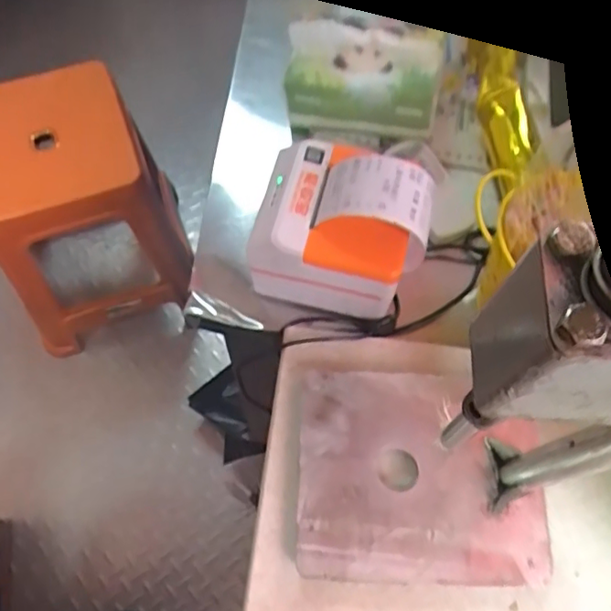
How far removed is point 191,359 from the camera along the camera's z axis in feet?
4.222

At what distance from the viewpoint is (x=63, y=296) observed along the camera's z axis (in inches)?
53.25

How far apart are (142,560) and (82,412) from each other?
1.085 ft

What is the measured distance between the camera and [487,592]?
42.0 centimetres

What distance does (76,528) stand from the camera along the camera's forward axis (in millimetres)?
1170

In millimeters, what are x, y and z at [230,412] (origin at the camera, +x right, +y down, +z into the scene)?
(-151, 215, 1202)

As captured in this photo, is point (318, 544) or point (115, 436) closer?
point (318, 544)

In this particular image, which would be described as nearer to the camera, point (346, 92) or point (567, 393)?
point (567, 393)

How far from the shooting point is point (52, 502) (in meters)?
1.197

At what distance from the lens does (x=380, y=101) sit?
0.532 meters

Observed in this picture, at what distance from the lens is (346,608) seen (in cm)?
41.7

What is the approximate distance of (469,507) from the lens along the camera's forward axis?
43.7cm

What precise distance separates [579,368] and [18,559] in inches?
50.24

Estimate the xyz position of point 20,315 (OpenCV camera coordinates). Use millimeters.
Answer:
(-601, 20, 1255)

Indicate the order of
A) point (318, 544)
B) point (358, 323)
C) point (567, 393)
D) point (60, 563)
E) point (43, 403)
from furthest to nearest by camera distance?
point (43, 403)
point (60, 563)
point (358, 323)
point (318, 544)
point (567, 393)

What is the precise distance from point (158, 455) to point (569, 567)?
3.101 ft

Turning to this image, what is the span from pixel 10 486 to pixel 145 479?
0.895 ft

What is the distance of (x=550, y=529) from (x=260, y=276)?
29.2 cm

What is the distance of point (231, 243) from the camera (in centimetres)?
56.9

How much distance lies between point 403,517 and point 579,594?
0.442 ft

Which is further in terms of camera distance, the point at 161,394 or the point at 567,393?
the point at 161,394

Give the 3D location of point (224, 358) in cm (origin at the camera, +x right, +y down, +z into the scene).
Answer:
(-17.6, 11.5, 129.6)

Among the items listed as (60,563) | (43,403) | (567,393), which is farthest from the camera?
(43,403)
